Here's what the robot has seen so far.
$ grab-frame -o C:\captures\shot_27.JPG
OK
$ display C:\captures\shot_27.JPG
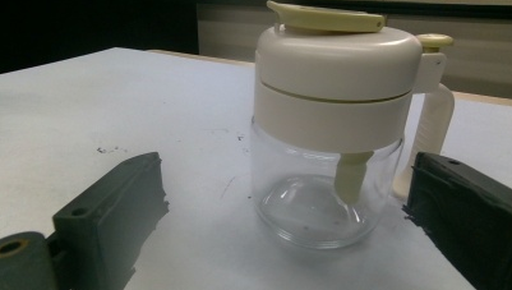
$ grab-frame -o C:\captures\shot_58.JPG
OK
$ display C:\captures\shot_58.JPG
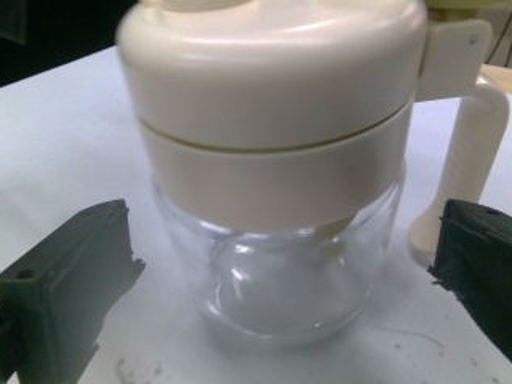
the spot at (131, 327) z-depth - 14.5 cm
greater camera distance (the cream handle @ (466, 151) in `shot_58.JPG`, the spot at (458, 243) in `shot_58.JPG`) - the cream handle @ (466, 151) in `shot_58.JPG`
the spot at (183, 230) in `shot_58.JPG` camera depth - 18.4 cm
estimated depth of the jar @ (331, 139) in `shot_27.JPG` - 12.3 cm
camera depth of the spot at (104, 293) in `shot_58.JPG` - 6.9 cm
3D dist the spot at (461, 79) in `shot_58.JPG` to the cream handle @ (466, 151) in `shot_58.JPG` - 3.3 cm
